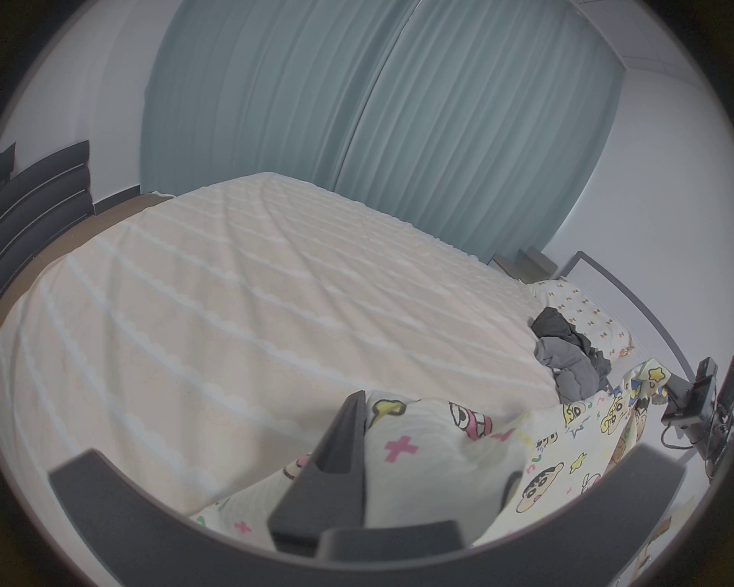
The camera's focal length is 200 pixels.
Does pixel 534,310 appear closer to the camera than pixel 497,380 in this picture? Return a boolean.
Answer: false
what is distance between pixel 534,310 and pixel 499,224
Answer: 0.741 meters
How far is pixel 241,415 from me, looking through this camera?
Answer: 0.149 meters
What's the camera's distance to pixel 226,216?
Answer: 0.392 meters
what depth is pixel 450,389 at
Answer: 0.270 meters
